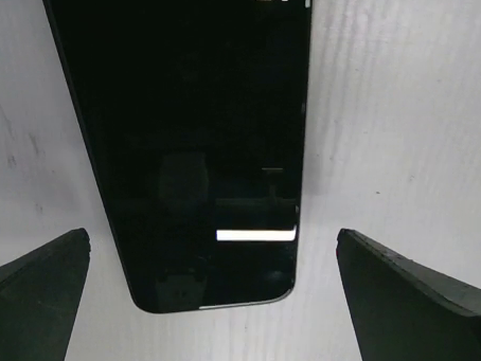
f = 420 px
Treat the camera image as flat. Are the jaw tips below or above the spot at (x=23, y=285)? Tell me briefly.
The jaw tips appear above the spot at (x=23, y=285) in the camera image.

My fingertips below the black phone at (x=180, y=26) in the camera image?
Yes.

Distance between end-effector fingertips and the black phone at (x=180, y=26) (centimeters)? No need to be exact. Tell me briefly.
It measures 7 centimeters.

